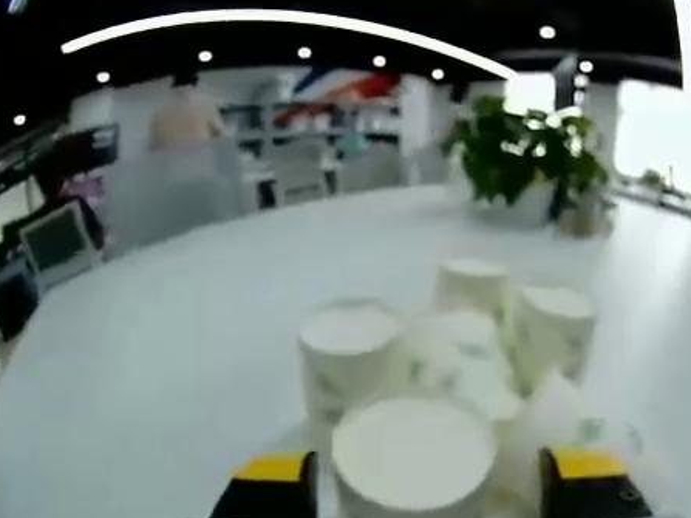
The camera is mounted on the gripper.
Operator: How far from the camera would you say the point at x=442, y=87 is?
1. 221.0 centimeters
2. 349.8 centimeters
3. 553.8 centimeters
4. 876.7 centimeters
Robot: 3
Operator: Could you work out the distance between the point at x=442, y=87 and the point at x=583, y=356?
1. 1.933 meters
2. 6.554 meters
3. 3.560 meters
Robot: 2
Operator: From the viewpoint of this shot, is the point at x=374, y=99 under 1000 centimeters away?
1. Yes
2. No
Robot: 1
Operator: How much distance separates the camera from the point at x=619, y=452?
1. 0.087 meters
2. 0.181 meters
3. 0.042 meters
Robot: 1
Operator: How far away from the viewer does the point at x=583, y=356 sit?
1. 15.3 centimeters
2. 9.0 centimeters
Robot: 1
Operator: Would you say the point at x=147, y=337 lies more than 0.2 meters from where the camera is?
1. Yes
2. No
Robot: 1
